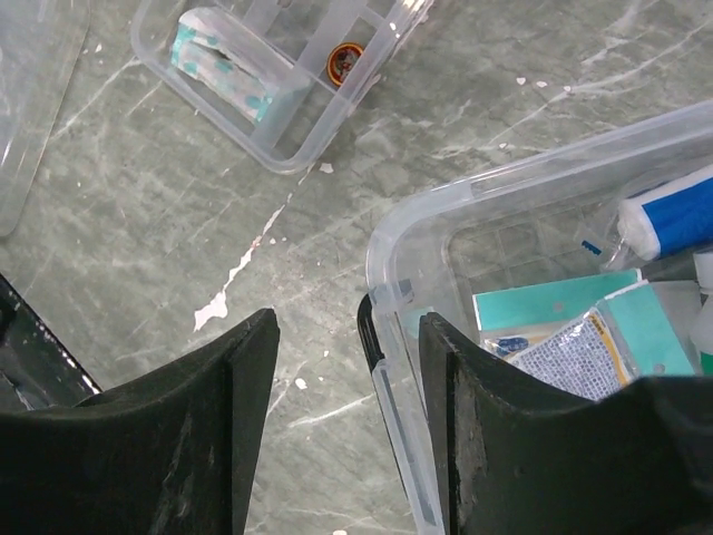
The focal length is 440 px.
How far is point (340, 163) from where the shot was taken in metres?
0.271

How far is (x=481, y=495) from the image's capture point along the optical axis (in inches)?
2.85

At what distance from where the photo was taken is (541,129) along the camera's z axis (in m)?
0.235

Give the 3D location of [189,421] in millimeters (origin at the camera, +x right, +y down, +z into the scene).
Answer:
(-31, 28, 78)

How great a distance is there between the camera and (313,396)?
0.290m

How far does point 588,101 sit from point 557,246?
0.077m

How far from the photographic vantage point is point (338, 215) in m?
0.274

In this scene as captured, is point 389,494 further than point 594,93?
Yes

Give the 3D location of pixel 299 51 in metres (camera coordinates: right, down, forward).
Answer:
(-0.041, -0.133, 0.272)

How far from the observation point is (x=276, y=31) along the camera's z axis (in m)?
0.277

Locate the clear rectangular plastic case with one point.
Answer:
(501, 184)

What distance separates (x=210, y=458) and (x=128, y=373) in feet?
0.975

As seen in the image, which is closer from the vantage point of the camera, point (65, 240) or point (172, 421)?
point (172, 421)

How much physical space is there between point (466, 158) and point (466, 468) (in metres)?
0.197

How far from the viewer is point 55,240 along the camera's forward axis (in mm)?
351

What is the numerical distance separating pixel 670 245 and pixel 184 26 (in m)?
0.303

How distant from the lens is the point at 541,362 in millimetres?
203

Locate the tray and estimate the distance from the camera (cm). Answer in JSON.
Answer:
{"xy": [267, 159], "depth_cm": 28.5}

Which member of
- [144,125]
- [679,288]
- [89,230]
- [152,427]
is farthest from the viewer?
[89,230]
